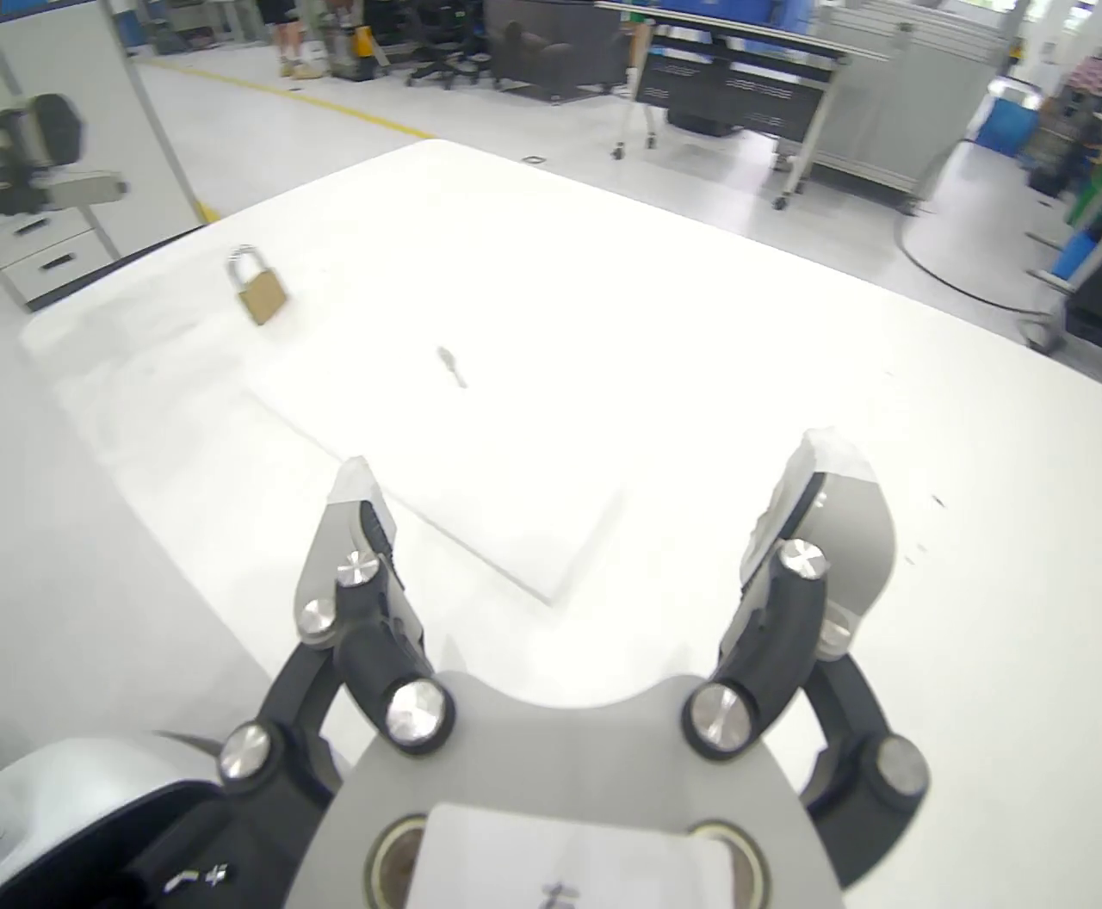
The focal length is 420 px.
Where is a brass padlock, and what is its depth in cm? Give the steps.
Pixel: (262, 294)
Edges: (237, 294), (273, 271)
Apparent size = sqrt((273 - 237)^2 + (294 - 271)^2) = 43 px
Physical size ≈ 3.6 cm
Distance from the camera = focal length * physical size / apparent size = 420 * 3.6 / 43 = 35.2 cm
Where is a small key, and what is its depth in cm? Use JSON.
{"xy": [445, 355], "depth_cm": 34.0}
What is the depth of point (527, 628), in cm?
21.8
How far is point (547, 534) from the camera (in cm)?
25.0
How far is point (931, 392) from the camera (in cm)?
32.3
